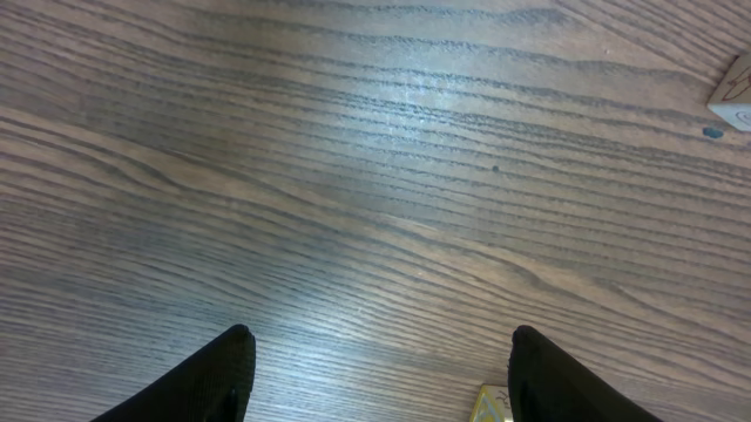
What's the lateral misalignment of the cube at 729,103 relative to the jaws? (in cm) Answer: 18.1 cm to the right
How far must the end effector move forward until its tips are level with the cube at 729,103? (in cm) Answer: 12.8 cm
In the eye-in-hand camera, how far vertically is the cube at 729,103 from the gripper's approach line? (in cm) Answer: 3.7 cm up
